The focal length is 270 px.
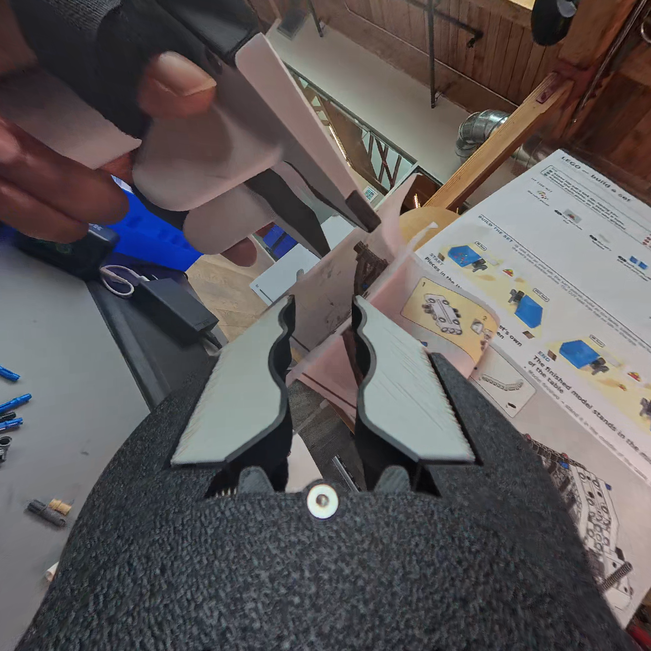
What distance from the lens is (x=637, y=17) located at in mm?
1685

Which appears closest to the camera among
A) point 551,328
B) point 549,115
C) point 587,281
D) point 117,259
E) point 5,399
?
point 5,399

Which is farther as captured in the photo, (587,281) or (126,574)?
(587,281)

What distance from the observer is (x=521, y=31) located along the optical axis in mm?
2562

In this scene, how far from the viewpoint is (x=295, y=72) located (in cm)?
427.8

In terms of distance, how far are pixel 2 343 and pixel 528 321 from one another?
45.7 cm

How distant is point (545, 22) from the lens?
1.848m

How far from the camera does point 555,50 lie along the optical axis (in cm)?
249.0

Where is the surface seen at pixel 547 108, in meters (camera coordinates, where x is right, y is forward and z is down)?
(1.634, 2.011, -1.599)

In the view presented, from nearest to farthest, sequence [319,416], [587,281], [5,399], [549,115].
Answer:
[5,399] < [587,281] < [319,416] < [549,115]

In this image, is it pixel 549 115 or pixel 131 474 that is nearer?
pixel 131 474

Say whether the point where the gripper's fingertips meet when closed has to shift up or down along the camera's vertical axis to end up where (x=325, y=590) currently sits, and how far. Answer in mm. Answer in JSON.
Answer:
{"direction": "down", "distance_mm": 55}

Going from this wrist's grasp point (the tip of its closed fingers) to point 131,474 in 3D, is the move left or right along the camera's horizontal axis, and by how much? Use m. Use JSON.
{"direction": "left", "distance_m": 0.042}

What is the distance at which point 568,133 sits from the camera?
267.2 centimetres

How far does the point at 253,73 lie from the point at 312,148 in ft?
0.082

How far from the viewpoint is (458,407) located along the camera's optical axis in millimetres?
75

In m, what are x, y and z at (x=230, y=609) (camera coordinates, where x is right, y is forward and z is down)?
(-0.014, 0.040, 0.041)

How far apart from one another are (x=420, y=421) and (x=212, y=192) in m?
0.095

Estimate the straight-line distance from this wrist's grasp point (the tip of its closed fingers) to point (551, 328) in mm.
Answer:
231

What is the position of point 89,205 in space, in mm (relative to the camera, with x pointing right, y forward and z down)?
(-100, 115, -51)

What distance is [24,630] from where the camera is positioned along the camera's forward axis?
14.0 cm

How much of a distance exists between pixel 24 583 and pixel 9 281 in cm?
26.3

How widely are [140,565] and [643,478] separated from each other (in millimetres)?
331

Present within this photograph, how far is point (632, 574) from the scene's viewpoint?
189 millimetres

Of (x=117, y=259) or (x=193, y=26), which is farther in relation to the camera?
(x=117, y=259)

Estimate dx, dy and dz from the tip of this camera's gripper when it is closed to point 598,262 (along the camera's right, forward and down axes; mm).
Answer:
(285, 132, -51)

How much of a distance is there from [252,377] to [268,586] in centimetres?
5.1
